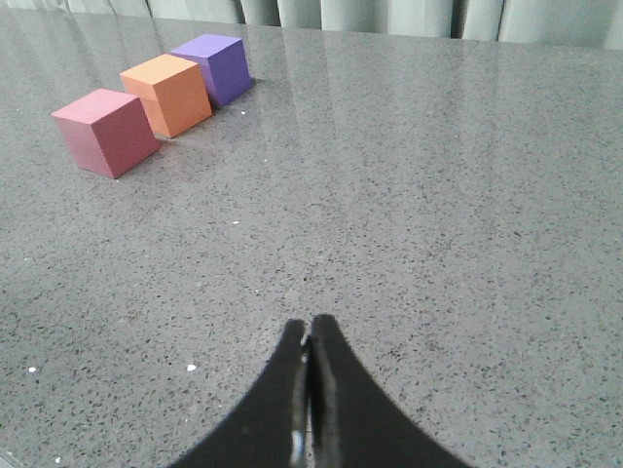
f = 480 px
the pink-red block near (104, 127) physical width = 3.2 inches.
the pink-red block near (104, 127) z-depth = 17.3 inches.
the orange block near (169, 87) depth = 19.3 inches.
